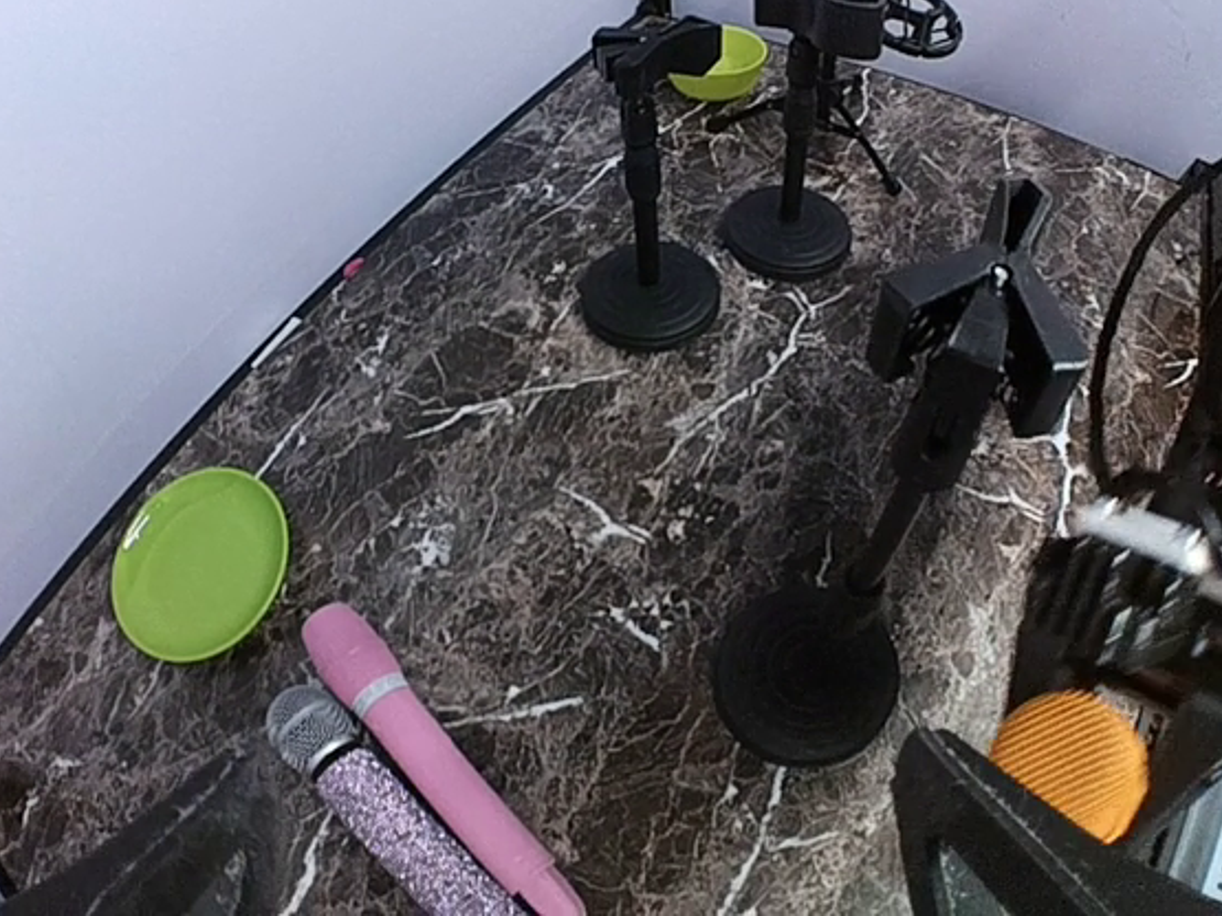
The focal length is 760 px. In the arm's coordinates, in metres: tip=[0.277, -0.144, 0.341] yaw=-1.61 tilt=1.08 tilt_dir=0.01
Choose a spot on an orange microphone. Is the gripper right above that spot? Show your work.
Orange microphone: at (1064, 745)
Spot straight below the gripper: (648, 866)
Offset right in the picture ≈ 0.122 m
Offset up in the picture ≈ 0.007 m
Picture right, in the arm's axes = (cos(yaw), sin(yaw)) = (cos(-1.61), sin(-1.61)) = (-0.039, -0.999)
Picture up, in the arm's axes = (-sin(yaw), cos(yaw)) = (0.999, -0.039)
Move = offset right * picture right + offset up * picture up = 0.122 * (-0.039, -0.999) + 0.007 * (0.999, -0.039) = (0.002, -0.122) m
Target = tip + move = (0.277, -0.144) + (0.002, -0.122) = (0.279, -0.266) m
Distance to move = sqrt(0.002^2 + (-0.122)^2) = 0.122 m
Lined up (within 0.02 m)? 0.122 >= 0.02, so no
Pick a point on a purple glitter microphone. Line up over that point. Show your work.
Purple glitter microphone: at (311, 729)
Spot straight below the gripper: (648, 866)
Offset right in the picture ≈ -0.181 m
Offset up in the picture ≈ 0.068 m
Picture right, in the arm's axes = (cos(yaw), sin(yaw)) = (cos(-1.61), sin(-1.61)) = (-0.039, -0.999)
Picture up, in the arm's axes = (-sin(yaw), cos(yaw)) = (0.999, -0.039)
Move = offset right * picture right + offset up * picture up = -0.181 * (-0.039, -0.999) + 0.068 * (0.999, -0.039) = (0.075, 0.178) m
Target = tip + move = (0.277, -0.144) + (0.075, 0.178) = (0.352, 0.034) m
Distance to move = sqrt(0.075^2 + 0.178^2) = 0.193 m
Already lined up (within 0.02 m)? 0.193 >= 0.02, so no
